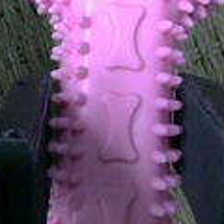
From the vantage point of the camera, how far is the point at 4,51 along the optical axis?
197 mm

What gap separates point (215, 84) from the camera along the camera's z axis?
93 millimetres

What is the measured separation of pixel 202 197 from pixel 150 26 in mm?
36

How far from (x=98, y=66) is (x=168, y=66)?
15mm

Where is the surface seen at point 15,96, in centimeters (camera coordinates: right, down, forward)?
(-2.0, -0.3, 8.4)

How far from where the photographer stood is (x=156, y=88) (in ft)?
0.280

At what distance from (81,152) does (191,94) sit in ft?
0.086

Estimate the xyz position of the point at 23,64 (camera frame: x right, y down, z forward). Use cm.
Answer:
(-4.4, -2.3, 19.6)

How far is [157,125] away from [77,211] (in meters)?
0.024

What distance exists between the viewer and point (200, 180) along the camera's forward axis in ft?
0.271

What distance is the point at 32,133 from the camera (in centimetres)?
7.1

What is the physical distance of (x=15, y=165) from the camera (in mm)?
69

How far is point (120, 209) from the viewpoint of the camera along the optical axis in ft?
0.272

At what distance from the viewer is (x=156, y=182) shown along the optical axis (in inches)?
3.28

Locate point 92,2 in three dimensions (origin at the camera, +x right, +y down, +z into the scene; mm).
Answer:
(-4, -24, 87)

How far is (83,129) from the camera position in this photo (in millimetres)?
85

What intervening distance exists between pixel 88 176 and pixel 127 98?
0.018 metres
